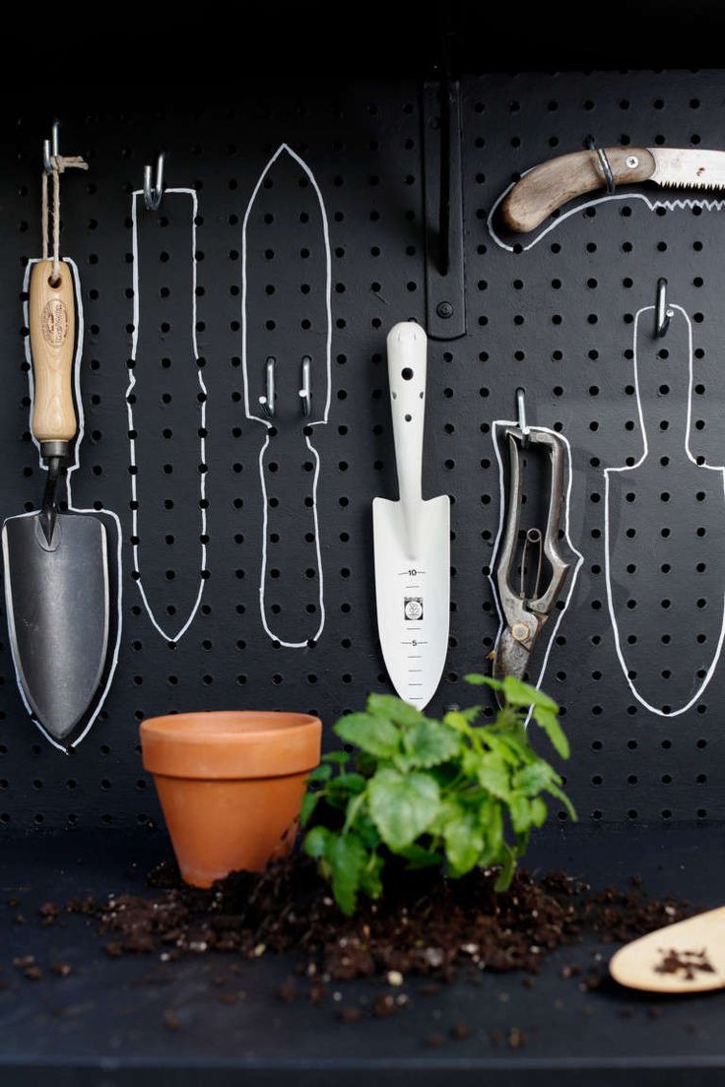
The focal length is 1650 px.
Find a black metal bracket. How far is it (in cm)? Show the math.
Pixel: (443, 209)
Edge pixels: (441, 65), (445, 340)
Apparent size = sqrt((445 - 441)^2 + (340 - 65)^2) = 275 px
True size: about 20.9 cm
Distance = focal length * true size / apparent size = 1650 * 20.9 / 275 = 125.4 cm
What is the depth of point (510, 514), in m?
1.235
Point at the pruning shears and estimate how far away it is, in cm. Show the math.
Pixel: (523, 550)
Edge pixels: (518, 678), (540, 430)
Apparent size = sqrt((540 - 518)^2 + (678 - 430)^2) = 249 px
True size: about 18.6 cm
Distance = focal length * true size / apparent size = 1650 * 18.6 / 249 = 123.3 cm
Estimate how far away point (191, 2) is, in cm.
114.6
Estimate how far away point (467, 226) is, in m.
1.258
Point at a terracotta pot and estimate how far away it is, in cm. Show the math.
Pixel: (230, 785)
Edge pixels: (181, 874), (269, 713)
Apparent size = sqrt((269 - 181)^2 + (874 - 713)^2) = 183 px
True size: about 11.7 cm
Distance = focal length * true size / apparent size = 1650 * 11.7 / 183 = 105.5 cm
